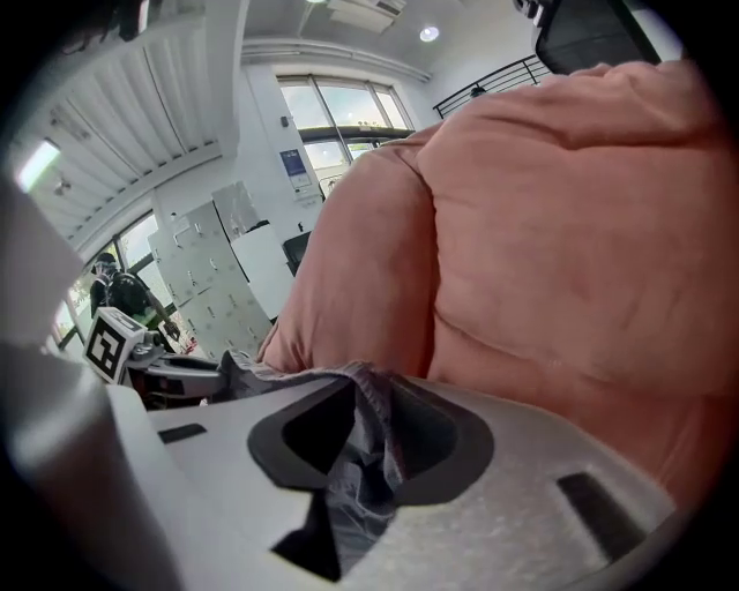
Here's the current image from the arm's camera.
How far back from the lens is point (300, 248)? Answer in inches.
90.6
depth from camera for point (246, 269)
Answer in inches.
68.0
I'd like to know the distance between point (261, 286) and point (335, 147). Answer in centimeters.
309.7
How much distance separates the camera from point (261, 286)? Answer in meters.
1.841
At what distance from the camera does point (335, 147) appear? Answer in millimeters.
2896
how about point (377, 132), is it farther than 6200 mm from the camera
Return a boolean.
False
